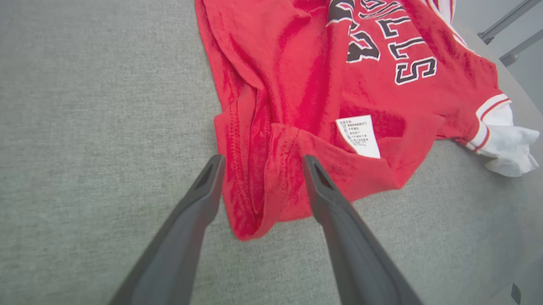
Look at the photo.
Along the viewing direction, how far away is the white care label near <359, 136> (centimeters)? 14.5 cm
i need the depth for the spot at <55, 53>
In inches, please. 5.7 in
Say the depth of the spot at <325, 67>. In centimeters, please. 17.8 cm
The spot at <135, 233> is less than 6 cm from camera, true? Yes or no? no
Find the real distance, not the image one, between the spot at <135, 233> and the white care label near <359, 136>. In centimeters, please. 15.3 cm
